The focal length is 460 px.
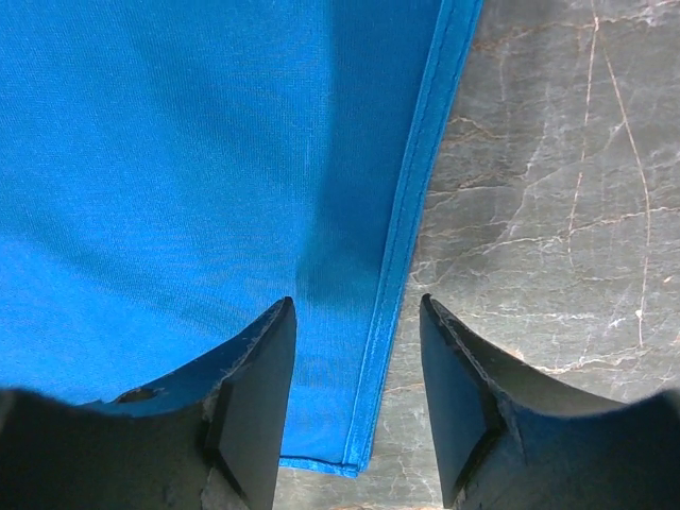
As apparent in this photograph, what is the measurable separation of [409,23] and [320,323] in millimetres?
104

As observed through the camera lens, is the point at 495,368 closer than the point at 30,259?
Yes

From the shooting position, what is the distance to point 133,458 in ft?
0.169

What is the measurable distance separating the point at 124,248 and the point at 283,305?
56 millimetres

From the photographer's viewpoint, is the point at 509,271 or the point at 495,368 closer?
the point at 495,368

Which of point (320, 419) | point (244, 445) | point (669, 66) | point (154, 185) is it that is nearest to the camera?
point (244, 445)

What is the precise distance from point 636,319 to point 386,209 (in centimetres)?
10.4

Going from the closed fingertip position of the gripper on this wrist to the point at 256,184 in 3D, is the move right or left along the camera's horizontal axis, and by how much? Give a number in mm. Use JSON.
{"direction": "left", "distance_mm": 29}

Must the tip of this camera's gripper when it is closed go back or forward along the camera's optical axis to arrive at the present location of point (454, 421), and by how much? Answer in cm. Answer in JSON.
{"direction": "back", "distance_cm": 5.4}

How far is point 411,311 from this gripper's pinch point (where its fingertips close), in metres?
0.025

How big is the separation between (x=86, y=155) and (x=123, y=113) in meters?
0.019

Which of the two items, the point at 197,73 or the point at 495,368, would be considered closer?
the point at 495,368

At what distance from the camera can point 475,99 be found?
0.114m

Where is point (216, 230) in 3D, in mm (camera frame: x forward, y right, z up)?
(143, -38, 8)

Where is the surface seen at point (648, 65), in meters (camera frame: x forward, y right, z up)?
(0.106, 0.074, 0.046)

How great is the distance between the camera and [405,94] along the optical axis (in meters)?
0.113

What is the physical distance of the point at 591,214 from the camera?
0.438ft

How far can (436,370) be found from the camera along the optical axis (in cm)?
11.7

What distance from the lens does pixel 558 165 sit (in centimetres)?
12.4

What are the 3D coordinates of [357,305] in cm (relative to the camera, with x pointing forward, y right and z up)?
(16.1, 0.6, -1.8)

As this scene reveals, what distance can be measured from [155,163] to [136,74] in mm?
24

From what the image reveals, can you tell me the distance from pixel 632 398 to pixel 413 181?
150 mm

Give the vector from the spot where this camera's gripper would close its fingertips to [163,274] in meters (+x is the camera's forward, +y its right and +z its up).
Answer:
(0.006, -0.065, 0.011)

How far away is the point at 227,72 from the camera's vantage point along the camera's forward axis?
0.111m

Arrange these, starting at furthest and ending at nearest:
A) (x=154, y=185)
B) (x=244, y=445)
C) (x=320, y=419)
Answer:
1. (x=320, y=419)
2. (x=154, y=185)
3. (x=244, y=445)

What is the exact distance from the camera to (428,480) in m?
0.248

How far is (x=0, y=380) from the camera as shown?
19.9cm
